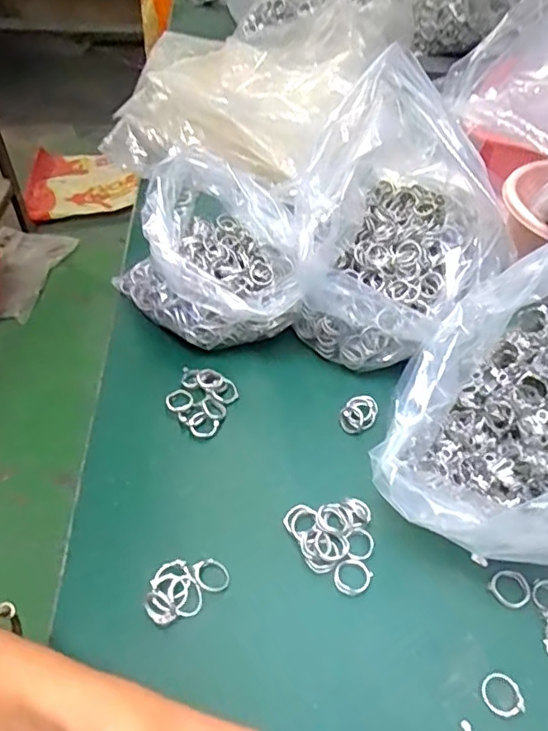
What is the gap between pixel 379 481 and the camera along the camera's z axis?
34.3 centimetres

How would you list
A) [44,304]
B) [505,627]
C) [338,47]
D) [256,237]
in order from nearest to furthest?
[505,627]
[256,237]
[338,47]
[44,304]

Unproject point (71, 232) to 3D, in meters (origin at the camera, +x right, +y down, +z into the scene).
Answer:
(-0.589, -0.387, 1.668)

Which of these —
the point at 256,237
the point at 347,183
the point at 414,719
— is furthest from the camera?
the point at 256,237

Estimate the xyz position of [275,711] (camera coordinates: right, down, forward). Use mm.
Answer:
(1, 186, 309)

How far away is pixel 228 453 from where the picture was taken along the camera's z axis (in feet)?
1.363

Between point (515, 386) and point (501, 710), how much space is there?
18.8cm

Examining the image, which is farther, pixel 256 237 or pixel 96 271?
pixel 96 271

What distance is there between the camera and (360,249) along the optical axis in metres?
0.474

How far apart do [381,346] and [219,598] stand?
0.738 feet

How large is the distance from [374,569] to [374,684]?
2.54 inches

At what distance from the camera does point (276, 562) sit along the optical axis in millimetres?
361

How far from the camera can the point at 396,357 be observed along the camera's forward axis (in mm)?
454

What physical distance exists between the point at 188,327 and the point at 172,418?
0.251 ft

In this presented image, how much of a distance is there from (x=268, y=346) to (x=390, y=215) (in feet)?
0.516

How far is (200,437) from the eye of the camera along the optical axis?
1.383 feet

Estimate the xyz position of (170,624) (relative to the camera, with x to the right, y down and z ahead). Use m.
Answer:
(-0.060, 0.150, 0.333)

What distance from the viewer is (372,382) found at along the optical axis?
46.1cm

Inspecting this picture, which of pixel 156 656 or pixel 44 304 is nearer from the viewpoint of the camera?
pixel 156 656

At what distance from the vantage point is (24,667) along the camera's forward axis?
0.801 ft

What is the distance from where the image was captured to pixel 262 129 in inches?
24.47

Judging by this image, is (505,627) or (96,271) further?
(96,271)

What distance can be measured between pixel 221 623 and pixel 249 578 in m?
0.030
